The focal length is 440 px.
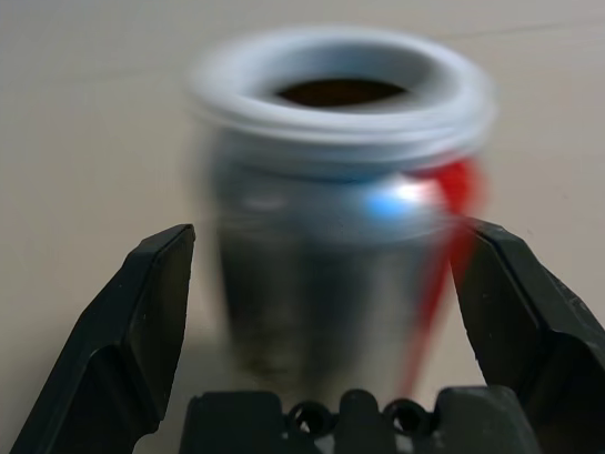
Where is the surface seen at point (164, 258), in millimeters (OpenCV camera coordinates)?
(-32, 7, 101)

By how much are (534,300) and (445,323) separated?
0.338 ft

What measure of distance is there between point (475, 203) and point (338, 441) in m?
0.209

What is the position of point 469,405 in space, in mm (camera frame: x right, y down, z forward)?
(24, 25, 63)

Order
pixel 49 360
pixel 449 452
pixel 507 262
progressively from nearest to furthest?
pixel 449 452, pixel 507 262, pixel 49 360

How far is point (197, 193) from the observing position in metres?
0.244

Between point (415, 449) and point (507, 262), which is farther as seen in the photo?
point (507, 262)

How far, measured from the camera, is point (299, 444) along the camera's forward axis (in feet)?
0.190

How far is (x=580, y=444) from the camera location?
74 millimetres

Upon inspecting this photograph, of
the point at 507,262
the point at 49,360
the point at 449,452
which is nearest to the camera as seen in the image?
the point at 449,452

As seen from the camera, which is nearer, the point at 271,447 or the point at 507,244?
the point at 271,447

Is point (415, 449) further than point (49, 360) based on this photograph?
No

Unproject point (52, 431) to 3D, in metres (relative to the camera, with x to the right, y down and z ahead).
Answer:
(-0.036, 0.029, 0.062)

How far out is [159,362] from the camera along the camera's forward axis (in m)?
0.092

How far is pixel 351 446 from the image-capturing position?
0.189 ft

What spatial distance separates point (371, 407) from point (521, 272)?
4.8 cm

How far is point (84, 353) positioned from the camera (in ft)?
0.241

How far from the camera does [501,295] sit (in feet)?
0.306

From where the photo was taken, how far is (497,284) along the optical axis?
0.095m

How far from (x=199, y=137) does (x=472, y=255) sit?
229mm

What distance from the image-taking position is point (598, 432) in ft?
0.231

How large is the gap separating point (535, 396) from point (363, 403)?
0.041m

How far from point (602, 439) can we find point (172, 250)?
9.0cm
